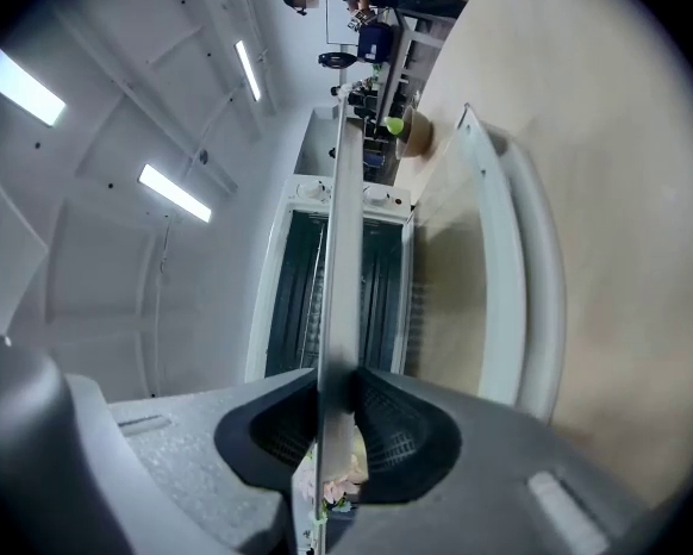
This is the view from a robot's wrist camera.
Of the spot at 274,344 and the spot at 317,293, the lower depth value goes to the spot at 274,344.
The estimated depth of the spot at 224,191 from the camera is 317.8 cm.
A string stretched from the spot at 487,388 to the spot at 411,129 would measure 40.5 cm.
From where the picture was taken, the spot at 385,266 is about 37.2 cm away.
